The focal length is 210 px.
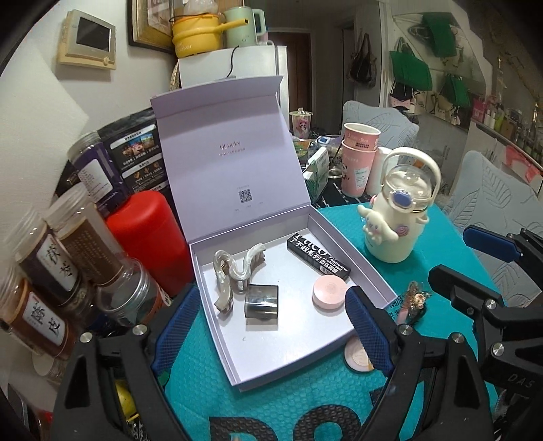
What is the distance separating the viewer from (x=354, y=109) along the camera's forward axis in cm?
73.6

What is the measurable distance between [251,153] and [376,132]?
29.9cm

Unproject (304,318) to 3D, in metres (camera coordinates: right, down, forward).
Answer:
(0.047, 0.122, 0.265)

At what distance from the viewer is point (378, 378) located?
187mm

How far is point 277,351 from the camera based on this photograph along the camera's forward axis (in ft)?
0.759

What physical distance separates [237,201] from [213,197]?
0.037 metres

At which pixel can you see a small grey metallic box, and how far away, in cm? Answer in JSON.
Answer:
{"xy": [261, 302], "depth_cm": 25.2}

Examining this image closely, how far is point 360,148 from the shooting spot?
0.396 m

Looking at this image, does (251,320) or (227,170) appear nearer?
(251,320)

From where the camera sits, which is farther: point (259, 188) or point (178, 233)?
point (259, 188)

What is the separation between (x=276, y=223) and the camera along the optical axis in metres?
0.356

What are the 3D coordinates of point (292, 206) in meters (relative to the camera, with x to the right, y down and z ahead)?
(0.037, -0.039, 0.353)

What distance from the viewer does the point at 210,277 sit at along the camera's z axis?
323 millimetres

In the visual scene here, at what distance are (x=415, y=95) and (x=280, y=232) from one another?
201.4 cm

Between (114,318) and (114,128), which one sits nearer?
(114,318)

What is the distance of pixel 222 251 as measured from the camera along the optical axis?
0.993ft

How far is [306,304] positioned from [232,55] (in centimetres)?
98.6

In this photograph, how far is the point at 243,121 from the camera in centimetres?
32.0
